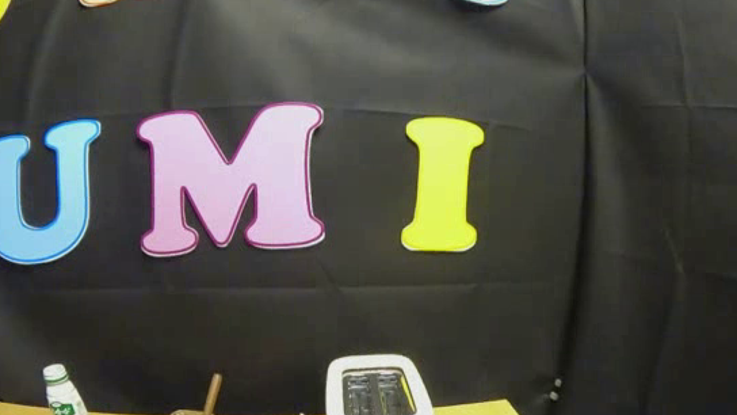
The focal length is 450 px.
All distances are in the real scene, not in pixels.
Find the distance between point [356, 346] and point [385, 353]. 6.6 cm
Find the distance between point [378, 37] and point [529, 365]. 93.4 cm
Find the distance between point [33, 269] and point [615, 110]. 138.0 cm
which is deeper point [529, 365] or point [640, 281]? point [529, 365]
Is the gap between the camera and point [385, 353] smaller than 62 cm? no
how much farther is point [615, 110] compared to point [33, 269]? 17.3 cm
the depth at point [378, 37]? 87.9 cm
